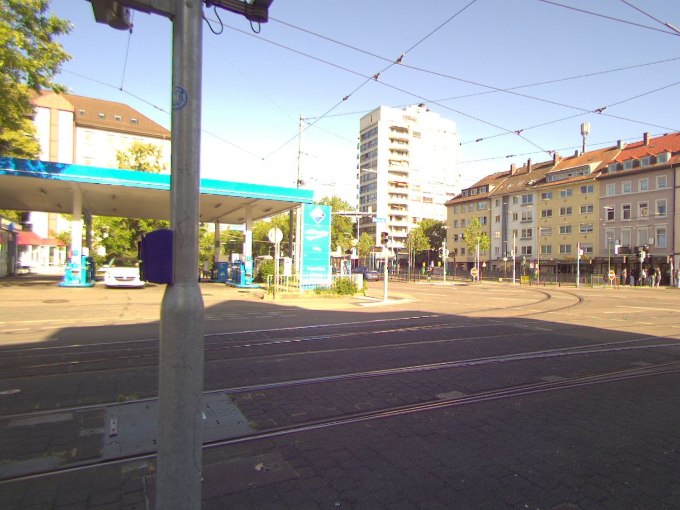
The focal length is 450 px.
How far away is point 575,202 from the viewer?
63825mm

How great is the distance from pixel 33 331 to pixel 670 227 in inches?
2494

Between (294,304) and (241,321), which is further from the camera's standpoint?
(294,304)

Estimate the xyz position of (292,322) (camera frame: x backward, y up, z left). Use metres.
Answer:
(-10.26, -1.48, 1.08)

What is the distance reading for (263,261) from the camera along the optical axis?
35943 mm

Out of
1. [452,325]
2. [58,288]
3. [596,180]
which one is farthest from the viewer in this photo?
[596,180]

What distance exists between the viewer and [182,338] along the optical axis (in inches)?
319

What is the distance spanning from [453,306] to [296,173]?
68.8 ft

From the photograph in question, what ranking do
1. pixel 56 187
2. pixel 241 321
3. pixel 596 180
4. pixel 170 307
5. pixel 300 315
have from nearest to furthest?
pixel 241 321 → pixel 300 315 → pixel 170 307 → pixel 56 187 → pixel 596 180

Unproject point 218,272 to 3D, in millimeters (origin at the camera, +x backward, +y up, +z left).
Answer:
(-32294, -1185, 8482)

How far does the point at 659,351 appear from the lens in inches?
270

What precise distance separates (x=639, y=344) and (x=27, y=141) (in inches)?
2154

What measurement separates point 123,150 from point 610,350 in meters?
56.3

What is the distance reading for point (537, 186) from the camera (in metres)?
70.1

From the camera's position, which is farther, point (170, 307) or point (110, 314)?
point (170, 307)

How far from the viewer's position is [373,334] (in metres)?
8.31

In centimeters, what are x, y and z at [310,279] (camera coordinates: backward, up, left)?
(-1986, -104, 129)

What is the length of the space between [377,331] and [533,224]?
6941 cm

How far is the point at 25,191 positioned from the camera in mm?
25219

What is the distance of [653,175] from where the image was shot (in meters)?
53.9

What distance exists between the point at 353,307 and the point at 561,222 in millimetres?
61515

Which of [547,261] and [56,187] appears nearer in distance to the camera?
[56,187]

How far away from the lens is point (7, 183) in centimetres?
2266
